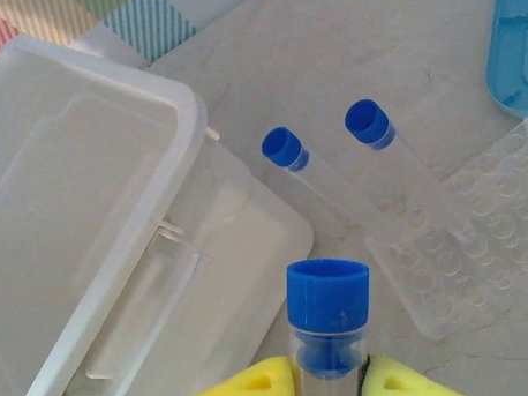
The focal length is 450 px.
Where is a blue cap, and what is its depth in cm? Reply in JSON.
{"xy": [369, 125], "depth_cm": 17.8}
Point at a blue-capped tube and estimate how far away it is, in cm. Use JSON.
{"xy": [326, 288], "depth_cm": 7.9}
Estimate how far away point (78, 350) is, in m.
0.211
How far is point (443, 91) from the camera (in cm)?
36.1
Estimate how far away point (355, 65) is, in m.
0.420
